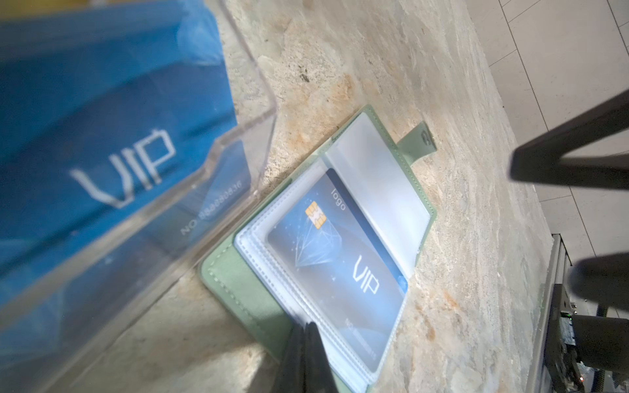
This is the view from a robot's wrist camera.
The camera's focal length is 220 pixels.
the blue credit card seen at (326, 244) distance from viewpoint: 0.106 m
the blue credit card seen at (326, 244) max extent: 0.085 m
